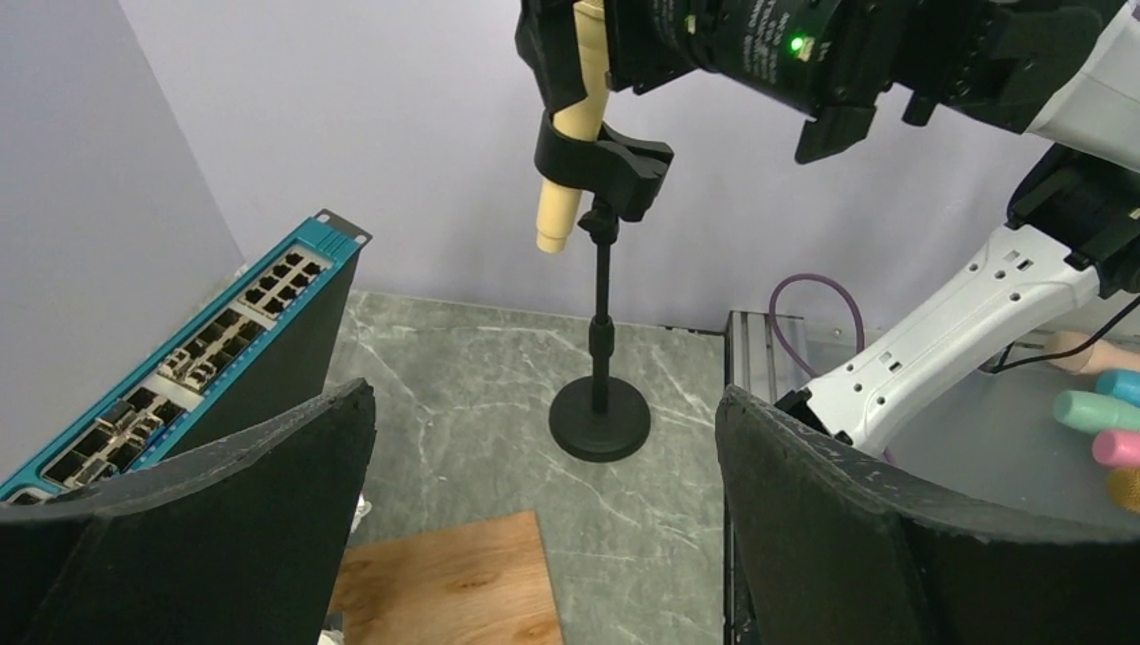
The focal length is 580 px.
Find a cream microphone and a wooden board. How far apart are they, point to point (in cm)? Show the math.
Cream microphone: at (580, 120), depth ≈ 38.8 cm
Wooden board: at (449, 585), depth ≈ 49.4 cm
Gap across the image ≈ 37.6 cm
Depth gap = 49.4 - 38.8 = 10.6 cm
Straight-line distance = √(gap across the image² + depth gap²) = √(37.6² + 10.6²) = 39.1 cm
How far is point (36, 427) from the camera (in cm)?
59.8
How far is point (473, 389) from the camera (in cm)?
67.2
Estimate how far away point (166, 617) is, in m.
0.072
